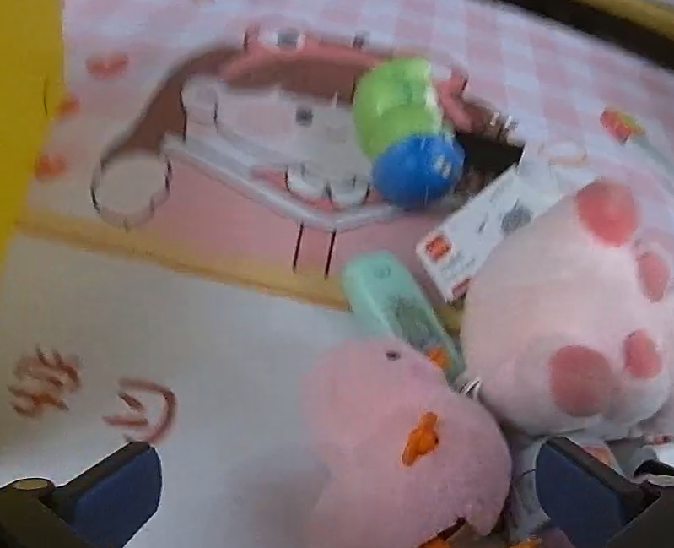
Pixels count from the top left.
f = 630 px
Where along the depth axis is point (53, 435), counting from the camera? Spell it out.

Twenty centimetres

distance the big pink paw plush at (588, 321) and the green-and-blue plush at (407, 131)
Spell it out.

Thirteen centimetres

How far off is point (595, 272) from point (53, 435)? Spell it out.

Nineteen centimetres

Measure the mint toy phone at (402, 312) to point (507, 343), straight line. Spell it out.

Five centimetres

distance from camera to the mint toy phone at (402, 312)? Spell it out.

Twenty-three centimetres

